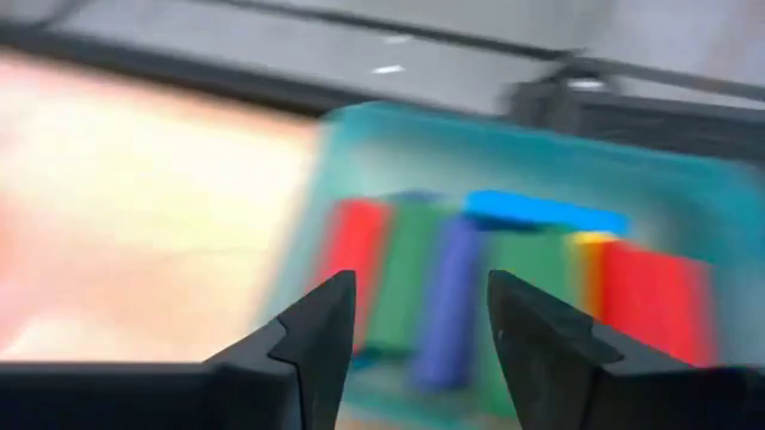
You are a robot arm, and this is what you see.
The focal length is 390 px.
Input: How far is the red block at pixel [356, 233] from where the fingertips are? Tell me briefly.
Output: 3 inches, roughly.
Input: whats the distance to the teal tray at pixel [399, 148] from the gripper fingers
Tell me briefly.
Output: 4 inches, roughly.
